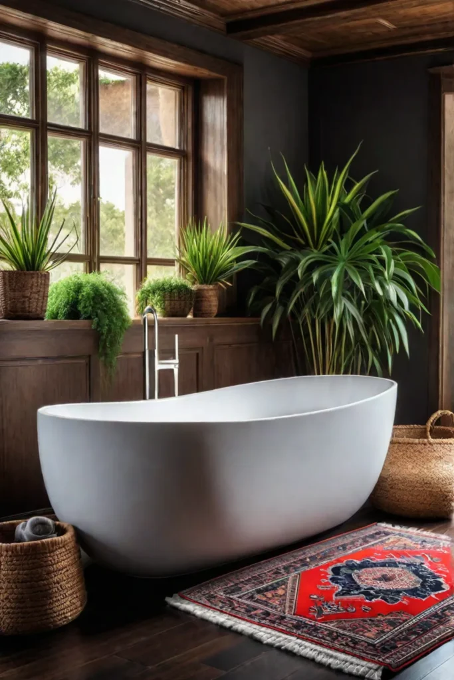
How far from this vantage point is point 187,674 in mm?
2141

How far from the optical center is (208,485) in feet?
8.86

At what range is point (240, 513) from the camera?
9.21 ft

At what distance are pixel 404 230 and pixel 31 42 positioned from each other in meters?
2.15

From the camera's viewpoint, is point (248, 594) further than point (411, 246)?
No

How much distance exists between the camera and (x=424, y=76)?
15.6 feet

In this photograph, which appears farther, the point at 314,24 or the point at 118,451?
the point at 314,24

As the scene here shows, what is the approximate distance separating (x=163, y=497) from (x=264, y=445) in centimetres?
41

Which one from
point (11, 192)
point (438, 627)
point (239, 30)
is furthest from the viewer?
point (239, 30)

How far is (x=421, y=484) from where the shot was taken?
3.75 meters

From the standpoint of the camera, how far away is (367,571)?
2.96m

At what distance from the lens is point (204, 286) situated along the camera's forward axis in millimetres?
4254

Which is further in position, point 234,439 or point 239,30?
point 239,30

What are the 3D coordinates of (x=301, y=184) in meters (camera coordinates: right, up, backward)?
(0.47, 0.99, -5.20)

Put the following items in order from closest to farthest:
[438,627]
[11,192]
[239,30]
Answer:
1. [438,627]
2. [11,192]
3. [239,30]

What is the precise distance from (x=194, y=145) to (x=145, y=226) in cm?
66

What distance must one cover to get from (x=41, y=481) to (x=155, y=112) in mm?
2098

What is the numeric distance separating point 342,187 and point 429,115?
719 mm

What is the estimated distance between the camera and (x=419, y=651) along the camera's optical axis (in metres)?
2.29

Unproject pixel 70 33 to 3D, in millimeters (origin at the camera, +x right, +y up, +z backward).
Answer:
(-718, 1411, -3754)

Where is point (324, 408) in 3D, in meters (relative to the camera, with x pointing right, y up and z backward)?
(0.49, -0.35, -4.13)

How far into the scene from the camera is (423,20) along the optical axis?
447 cm

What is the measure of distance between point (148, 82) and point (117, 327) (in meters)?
1.52
